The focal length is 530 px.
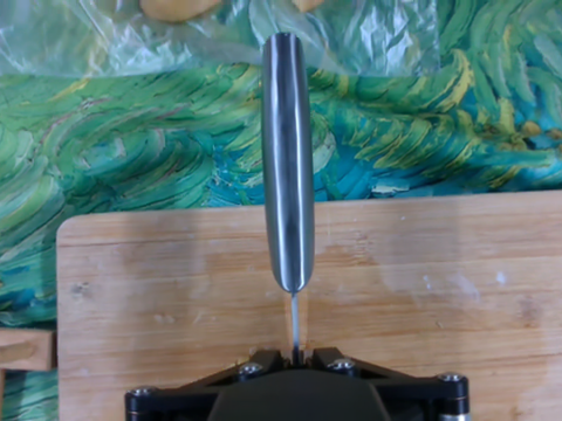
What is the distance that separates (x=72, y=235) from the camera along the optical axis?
0.316 m

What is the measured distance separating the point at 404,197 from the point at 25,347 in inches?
8.23

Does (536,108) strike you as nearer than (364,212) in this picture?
No

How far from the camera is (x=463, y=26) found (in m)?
0.354

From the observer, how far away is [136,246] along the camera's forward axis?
314mm

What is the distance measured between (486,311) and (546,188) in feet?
0.251

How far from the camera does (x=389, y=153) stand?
325mm

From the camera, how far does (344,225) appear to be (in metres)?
0.311

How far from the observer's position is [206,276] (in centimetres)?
31.1

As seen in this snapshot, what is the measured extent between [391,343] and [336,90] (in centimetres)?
13.8

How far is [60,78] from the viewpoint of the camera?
34.5 cm

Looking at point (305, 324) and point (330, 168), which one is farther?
point (330, 168)

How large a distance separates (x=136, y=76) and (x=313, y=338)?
0.174 meters

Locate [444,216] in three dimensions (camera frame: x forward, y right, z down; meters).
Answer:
(0.311, 0.082, 0.003)

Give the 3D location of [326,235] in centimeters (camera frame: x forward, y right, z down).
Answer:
(31.1, 2.1, 1.3)

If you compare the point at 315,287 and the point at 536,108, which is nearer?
the point at 315,287

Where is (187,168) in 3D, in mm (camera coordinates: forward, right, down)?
(333, -54, -23)

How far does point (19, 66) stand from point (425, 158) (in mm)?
229

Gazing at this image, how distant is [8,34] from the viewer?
347mm

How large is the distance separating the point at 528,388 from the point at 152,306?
0.193 meters

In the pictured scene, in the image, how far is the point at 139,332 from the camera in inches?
12.13
